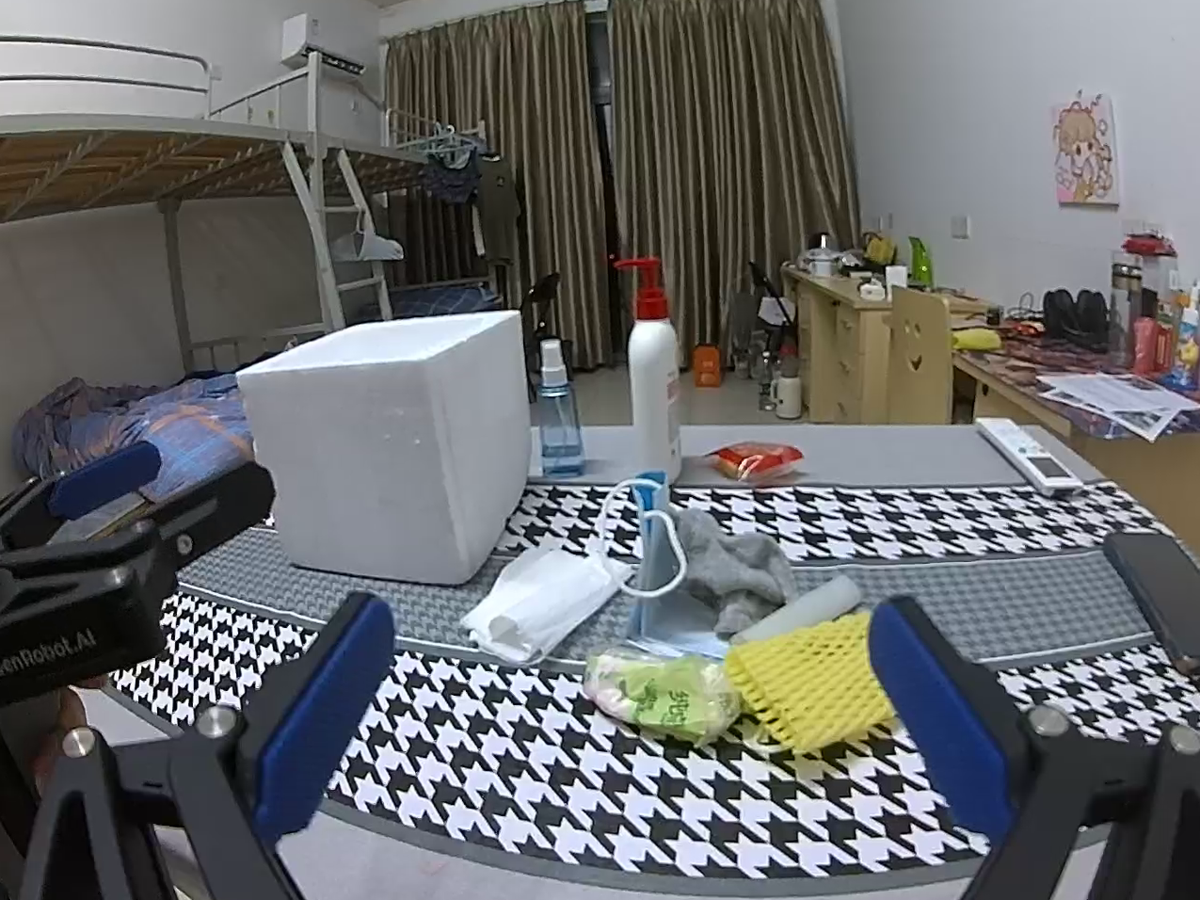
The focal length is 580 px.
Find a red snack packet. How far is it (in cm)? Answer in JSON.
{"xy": [755, 459], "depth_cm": 50.5}
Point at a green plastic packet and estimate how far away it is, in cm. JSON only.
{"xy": [661, 685], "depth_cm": 25.1}
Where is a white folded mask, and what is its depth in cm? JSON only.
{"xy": [538, 591], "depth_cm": 34.8}
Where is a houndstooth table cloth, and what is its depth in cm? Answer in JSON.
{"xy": [534, 763], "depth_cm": 23.4}
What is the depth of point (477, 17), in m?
3.312
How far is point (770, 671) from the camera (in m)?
0.236
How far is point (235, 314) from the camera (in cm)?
245.5
